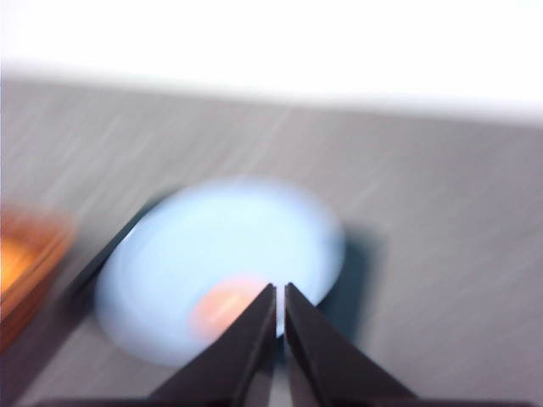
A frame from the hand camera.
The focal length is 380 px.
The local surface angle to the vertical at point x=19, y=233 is 23°.
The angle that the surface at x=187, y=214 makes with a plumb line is 53°.
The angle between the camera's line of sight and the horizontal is 38°.
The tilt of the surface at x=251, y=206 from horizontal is 36°.
